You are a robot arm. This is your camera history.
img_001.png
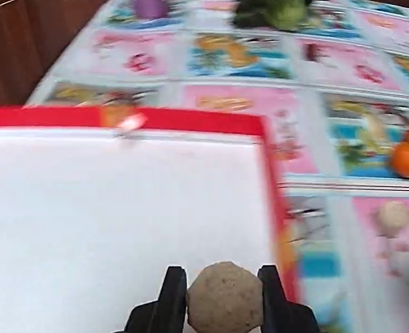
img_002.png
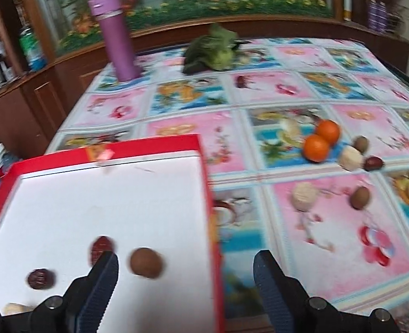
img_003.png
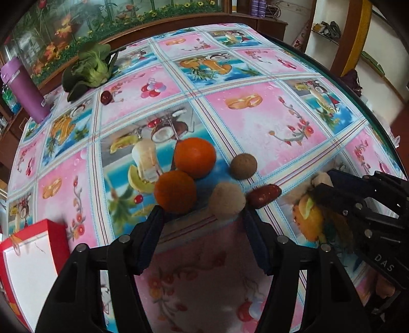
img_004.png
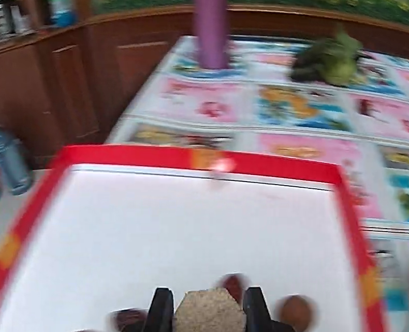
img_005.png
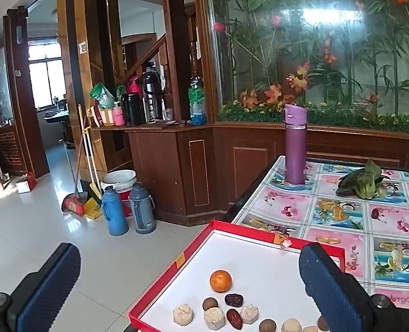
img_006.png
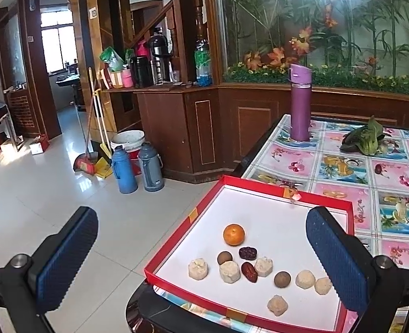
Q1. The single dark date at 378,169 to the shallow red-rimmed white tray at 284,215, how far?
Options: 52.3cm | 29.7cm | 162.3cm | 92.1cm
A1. 29.7cm

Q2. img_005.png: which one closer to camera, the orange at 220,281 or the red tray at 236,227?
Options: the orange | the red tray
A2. the orange

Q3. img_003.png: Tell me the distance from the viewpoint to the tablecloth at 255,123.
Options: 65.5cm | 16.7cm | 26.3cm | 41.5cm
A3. 16.7cm

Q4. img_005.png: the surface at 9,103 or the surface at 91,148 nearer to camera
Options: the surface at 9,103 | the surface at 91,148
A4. the surface at 91,148

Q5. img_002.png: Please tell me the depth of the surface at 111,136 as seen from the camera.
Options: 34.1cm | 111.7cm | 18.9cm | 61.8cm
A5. 34.1cm

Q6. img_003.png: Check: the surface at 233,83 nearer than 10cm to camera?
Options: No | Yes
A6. No

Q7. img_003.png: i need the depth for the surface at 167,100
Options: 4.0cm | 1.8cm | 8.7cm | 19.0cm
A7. 19.0cm

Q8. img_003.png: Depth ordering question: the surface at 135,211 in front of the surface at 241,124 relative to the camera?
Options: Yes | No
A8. Yes

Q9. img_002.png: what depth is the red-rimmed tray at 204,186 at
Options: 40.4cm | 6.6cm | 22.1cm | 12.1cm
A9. 22.1cm

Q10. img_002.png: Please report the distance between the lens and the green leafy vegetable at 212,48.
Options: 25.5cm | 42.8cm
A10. 42.8cm

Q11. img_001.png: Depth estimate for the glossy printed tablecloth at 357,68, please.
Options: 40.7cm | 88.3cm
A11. 40.7cm

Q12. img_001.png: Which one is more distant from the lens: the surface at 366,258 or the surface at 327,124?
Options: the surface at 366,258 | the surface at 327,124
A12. the surface at 327,124

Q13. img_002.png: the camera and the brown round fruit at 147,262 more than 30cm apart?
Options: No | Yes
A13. No

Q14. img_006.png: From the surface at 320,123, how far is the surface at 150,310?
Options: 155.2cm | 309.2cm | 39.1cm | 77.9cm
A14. 77.9cm

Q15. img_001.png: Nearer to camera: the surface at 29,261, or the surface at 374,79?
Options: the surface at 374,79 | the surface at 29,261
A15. the surface at 29,261

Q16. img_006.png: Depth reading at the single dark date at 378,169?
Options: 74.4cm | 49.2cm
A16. 49.2cm

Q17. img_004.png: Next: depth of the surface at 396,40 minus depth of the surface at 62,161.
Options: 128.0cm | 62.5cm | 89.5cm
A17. 89.5cm

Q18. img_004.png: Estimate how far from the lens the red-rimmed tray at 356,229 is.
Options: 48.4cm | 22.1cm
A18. 22.1cm

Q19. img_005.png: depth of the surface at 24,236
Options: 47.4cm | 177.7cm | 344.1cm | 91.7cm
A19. 177.7cm

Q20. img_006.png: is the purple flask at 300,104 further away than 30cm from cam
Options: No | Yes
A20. Yes

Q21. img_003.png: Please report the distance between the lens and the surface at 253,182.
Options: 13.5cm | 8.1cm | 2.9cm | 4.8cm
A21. 13.5cm

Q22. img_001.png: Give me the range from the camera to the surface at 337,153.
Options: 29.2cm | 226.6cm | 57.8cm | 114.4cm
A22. 29.2cm

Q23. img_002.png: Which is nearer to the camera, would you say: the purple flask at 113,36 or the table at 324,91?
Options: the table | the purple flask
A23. the table

